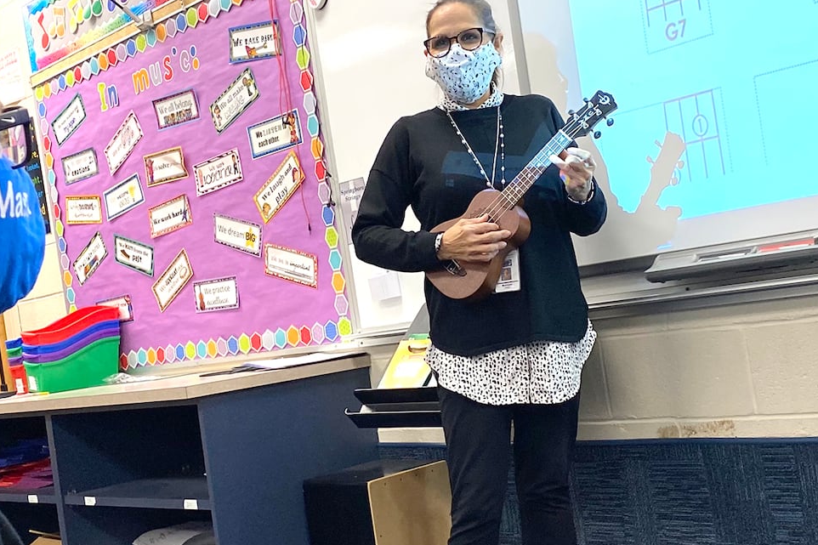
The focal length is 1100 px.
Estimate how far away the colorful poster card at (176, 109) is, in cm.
385.7
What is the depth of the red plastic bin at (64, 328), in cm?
415.2
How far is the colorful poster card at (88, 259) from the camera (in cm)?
440.6
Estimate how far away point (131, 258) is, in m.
4.168
